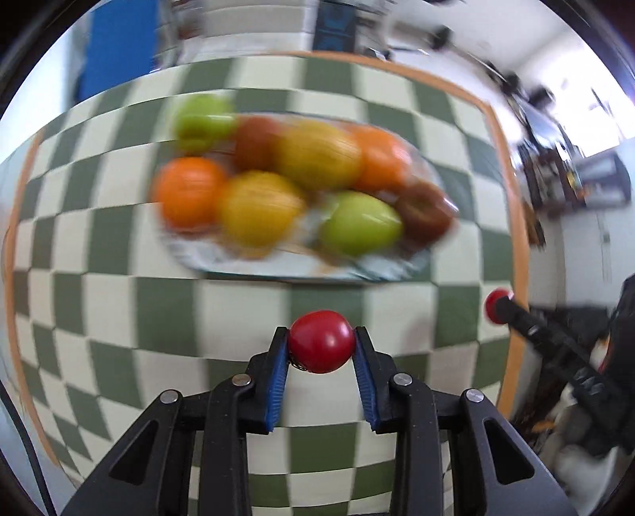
**Find the true width of the dark red fruit seen at (320, 337). [mm]**
31 mm.

**which is deeper the checkered cloth or the orange seen at (188, 189)**
The checkered cloth.

**how far is the orange seen at (188, 189) from the checkered cloth seen at (118, 325) in real life
[mm]**
170 mm.

